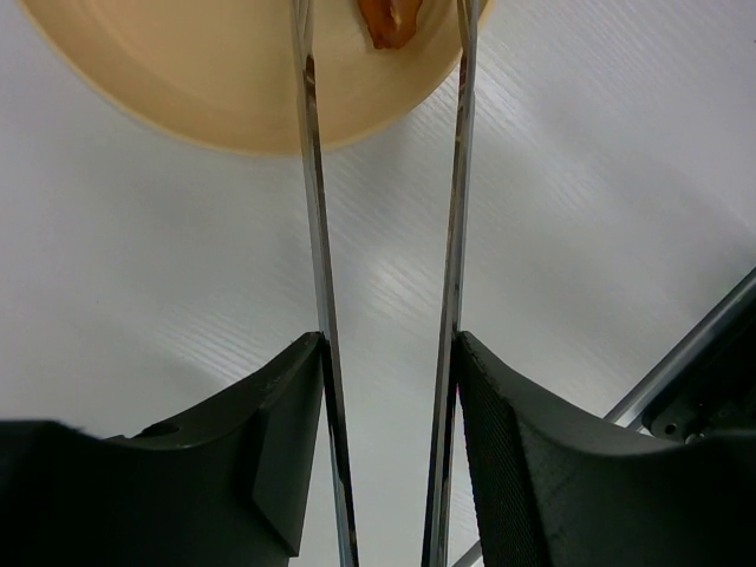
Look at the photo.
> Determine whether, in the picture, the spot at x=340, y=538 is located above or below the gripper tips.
Below.
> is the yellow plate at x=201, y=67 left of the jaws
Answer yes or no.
Yes.
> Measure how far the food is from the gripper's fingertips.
13.8 centimeters.
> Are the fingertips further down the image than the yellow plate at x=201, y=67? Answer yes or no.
Yes.
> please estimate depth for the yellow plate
20.1 centimeters.
